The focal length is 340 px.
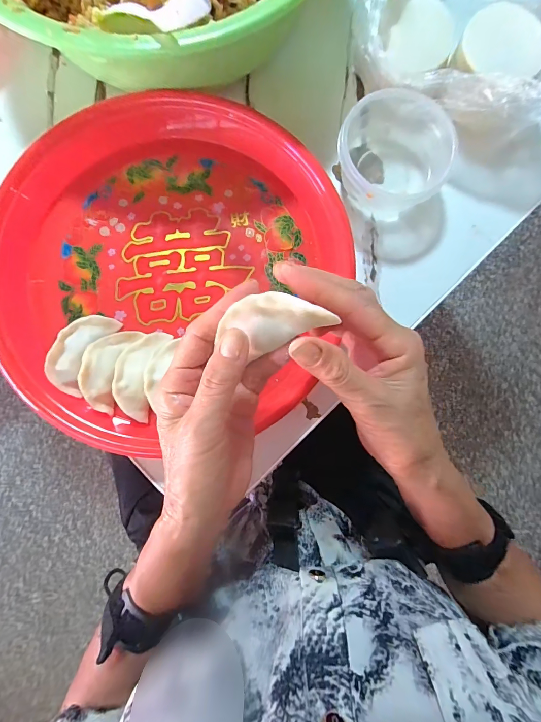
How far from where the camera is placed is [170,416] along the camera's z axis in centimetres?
20.6

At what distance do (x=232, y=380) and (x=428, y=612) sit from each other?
0.611ft

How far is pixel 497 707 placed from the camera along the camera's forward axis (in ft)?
0.530

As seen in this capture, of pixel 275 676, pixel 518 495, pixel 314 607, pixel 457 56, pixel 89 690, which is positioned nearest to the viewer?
pixel 275 676

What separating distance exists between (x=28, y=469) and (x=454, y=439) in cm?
118.3

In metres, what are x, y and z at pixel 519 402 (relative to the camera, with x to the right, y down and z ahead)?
(0.691, 0.116, 0.951)

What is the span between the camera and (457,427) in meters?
0.965

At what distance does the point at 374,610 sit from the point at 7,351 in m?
0.332

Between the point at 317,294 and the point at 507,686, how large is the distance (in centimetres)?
22.3

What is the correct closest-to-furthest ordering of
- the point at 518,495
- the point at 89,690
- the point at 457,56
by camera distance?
the point at 89,690 < the point at 457,56 < the point at 518,495

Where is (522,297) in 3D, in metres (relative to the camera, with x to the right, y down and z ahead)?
(0.717, -0.181, 0.974)

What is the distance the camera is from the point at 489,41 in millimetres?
297

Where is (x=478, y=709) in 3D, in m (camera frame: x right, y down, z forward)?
(0.097, 0.163, 0.160)

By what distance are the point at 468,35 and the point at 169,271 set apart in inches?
13.20

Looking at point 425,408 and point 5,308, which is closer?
point 425,408

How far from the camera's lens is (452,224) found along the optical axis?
338mm

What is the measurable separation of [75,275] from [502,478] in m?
1.093

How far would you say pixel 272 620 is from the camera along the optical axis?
0.216 m

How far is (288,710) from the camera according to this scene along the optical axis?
0.527ft

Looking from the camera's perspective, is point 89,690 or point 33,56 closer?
point 89,690

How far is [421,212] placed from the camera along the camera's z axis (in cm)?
33.5

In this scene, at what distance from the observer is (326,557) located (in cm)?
31.1

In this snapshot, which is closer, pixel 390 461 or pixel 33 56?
pixel 390 461
